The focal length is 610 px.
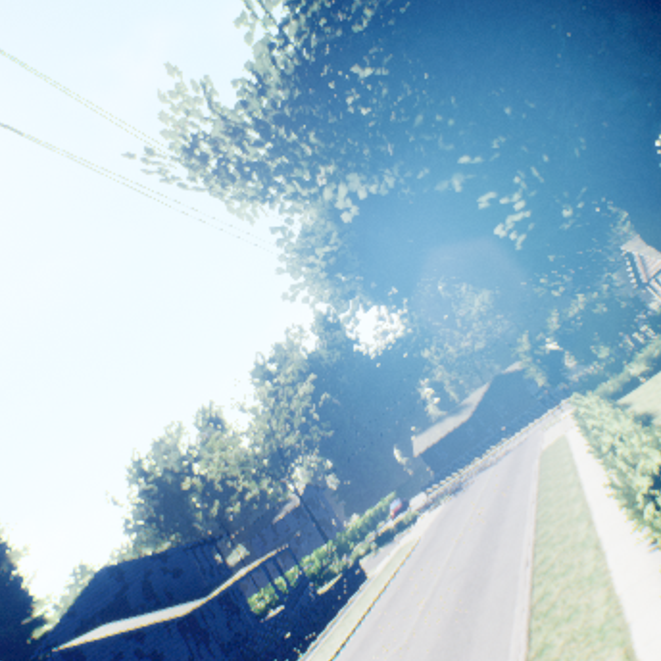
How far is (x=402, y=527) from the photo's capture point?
54.6 meters

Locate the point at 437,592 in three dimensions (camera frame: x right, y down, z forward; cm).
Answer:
(362, 875, 2206)

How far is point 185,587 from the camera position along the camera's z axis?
4350 cm

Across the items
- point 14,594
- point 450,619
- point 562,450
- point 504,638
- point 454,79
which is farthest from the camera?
point 14,594

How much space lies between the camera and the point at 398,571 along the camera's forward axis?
33.1 metres

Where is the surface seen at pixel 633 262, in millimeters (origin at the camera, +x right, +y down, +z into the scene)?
(18288, -4307, 37138)

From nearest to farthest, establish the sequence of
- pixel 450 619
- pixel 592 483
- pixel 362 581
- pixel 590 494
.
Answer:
pixel 450 619, pixel 590 494, pixel 592 483, pixel 362 581

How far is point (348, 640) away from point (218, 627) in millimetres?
19579

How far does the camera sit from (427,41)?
1126cm

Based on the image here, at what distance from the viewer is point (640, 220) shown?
18353 millimetres

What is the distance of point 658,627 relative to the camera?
9.37m

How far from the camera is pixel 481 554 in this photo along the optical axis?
22999 millimetres

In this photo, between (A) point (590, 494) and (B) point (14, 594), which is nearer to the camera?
(A) point (590, 494)

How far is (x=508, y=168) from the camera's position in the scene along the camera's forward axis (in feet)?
52.9

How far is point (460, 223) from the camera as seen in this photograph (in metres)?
16.8

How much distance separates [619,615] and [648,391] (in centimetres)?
2455

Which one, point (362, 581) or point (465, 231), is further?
point (362, 581)

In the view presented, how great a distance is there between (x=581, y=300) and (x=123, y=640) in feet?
131

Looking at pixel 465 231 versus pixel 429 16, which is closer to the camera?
pixel 429 16

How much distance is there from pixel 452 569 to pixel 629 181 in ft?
53.2

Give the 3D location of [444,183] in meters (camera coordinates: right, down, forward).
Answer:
(3.06, -4.00, 16.15)

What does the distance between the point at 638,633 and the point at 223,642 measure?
36.4 meters

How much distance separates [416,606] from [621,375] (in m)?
22.1
